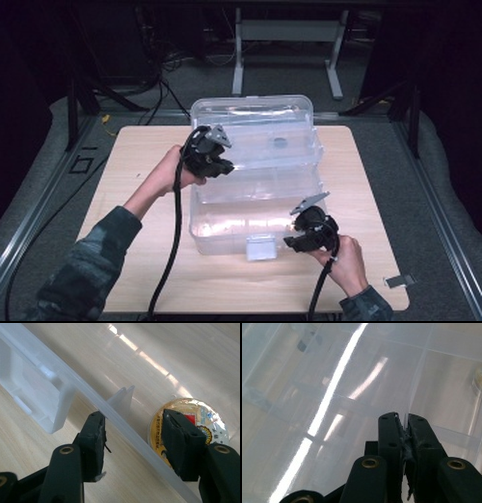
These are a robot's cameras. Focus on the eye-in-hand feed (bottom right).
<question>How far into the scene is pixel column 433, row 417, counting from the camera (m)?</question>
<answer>0.300</answer>
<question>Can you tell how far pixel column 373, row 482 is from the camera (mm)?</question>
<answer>64</answer>
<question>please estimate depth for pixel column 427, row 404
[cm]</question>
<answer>31.0</answer>
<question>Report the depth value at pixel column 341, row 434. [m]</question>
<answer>0.304</answer>
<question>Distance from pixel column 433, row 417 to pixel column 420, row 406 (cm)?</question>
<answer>2.5</answer>
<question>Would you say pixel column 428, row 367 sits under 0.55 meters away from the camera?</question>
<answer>Yes.</answer>
